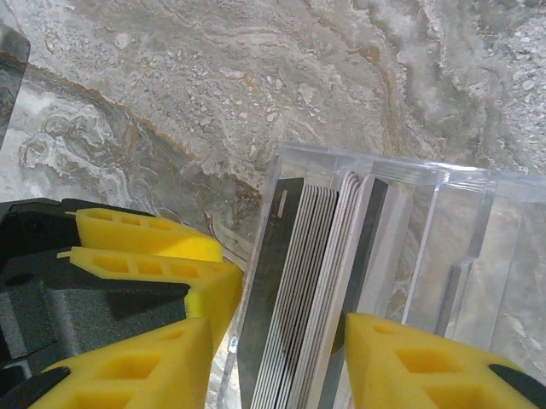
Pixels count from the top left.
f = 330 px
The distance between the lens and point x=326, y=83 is 162 mm.
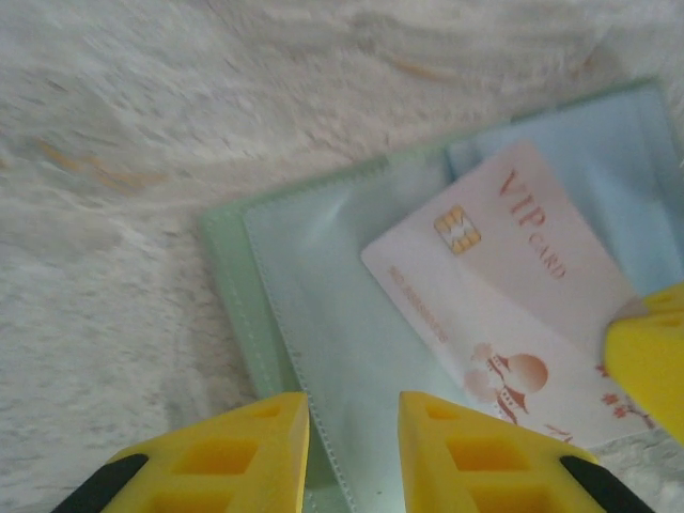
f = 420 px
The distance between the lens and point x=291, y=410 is 79 mm.
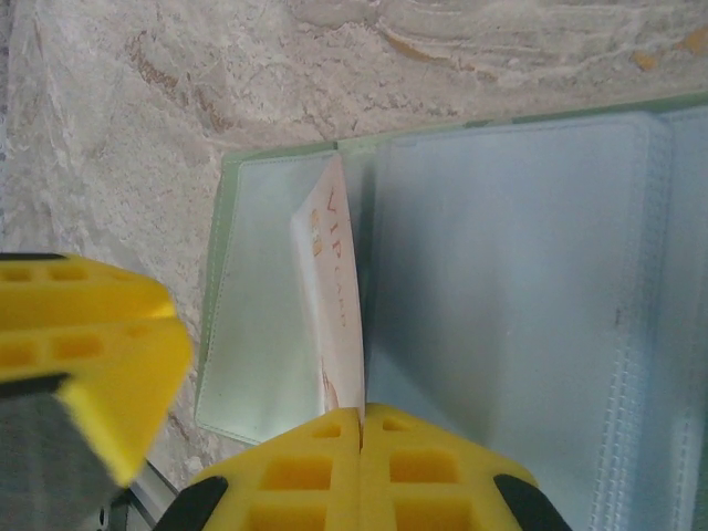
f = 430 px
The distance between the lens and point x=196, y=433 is 189 mm.
